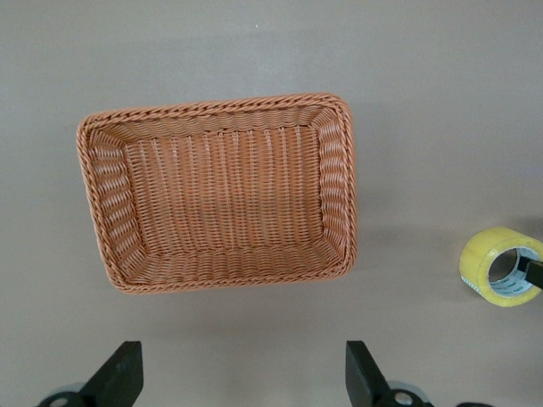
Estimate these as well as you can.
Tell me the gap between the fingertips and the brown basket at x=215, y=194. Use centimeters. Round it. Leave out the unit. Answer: 36
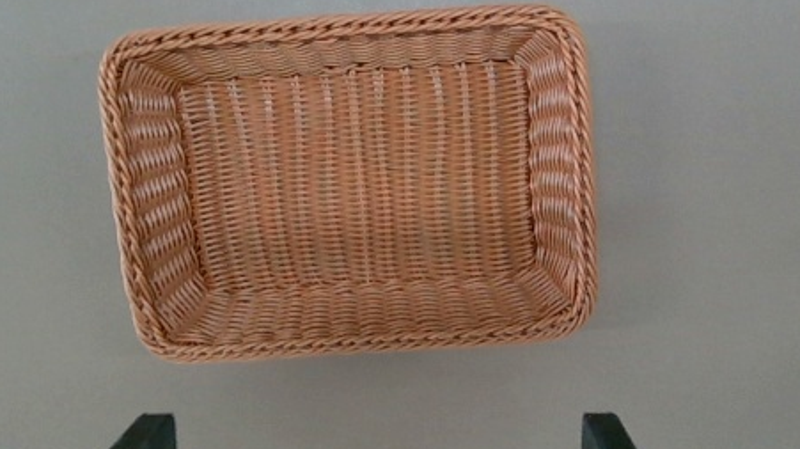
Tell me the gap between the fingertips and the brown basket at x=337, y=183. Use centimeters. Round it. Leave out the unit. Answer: 39
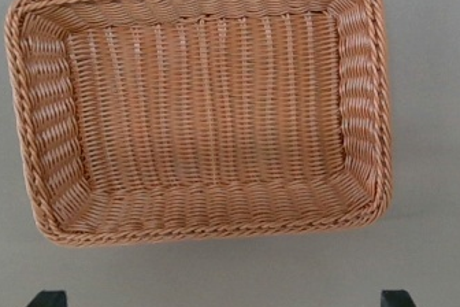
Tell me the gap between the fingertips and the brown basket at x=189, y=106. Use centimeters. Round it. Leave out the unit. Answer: 39
